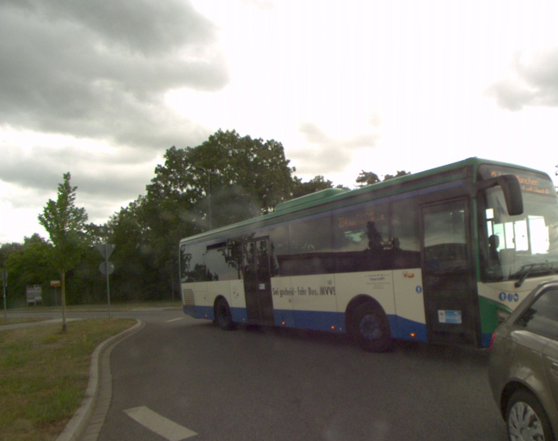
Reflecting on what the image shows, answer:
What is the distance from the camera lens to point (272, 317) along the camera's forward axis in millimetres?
10104

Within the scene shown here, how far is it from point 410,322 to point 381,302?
28.3 inches

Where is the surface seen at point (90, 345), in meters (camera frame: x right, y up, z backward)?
(-4.80, -3.30, -11.65)

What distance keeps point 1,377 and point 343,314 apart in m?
6.15

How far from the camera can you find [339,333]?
7.89m

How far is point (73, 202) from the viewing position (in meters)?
15.9

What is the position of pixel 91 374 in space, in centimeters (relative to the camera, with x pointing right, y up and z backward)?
(-327, -277, -786)

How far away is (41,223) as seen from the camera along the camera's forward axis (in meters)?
14.7

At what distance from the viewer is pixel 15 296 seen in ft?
244

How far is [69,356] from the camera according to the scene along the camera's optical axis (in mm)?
9403

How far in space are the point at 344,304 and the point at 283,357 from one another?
1.69m

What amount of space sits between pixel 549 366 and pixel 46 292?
233ft

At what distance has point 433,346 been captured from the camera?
5.99 meters

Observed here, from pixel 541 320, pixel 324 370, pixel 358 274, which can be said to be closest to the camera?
pixel 541 320

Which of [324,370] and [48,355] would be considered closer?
[324,370]

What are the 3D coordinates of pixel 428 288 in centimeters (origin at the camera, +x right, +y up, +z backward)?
(225, -100, -603)

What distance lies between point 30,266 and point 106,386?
72.9 metres

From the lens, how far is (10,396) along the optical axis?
257 inches

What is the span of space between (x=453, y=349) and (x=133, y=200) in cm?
6581

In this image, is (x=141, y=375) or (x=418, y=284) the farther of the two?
(x=141, y=375)

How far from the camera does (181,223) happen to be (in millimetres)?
37892

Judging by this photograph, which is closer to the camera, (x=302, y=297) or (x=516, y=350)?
(x=516, y=350)

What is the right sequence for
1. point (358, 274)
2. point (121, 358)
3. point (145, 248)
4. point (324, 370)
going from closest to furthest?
1. point (324, 370)
2. point (358, 274)
3. point (121, 358)
4. point (145, 248)
